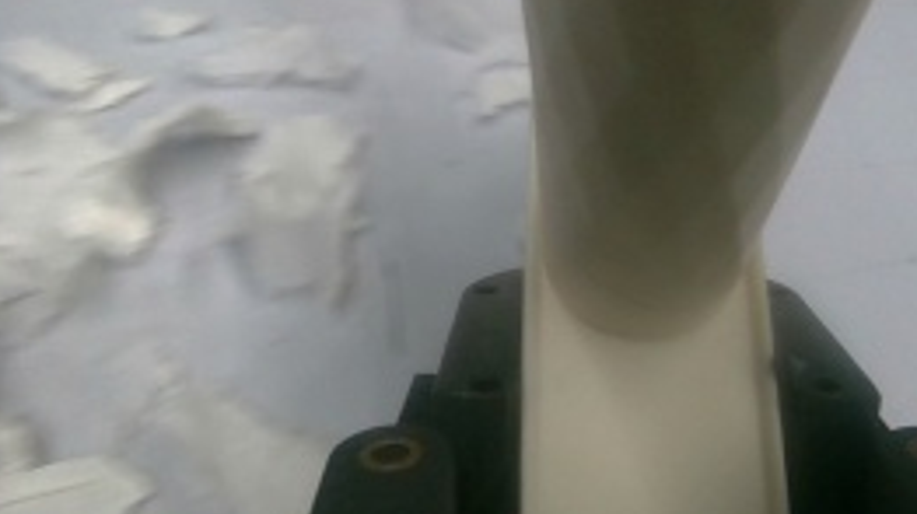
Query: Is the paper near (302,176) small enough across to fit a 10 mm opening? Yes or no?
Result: no
